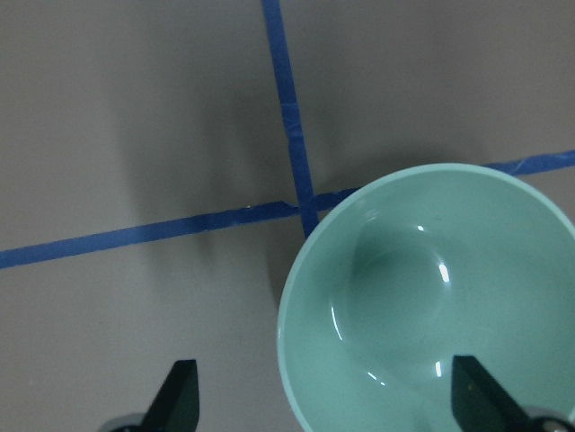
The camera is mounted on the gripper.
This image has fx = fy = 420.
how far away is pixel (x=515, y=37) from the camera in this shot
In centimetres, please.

23.5 centimetres

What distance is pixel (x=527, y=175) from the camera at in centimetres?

24.2 centimetres

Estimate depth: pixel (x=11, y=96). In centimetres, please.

21.5 centimetres

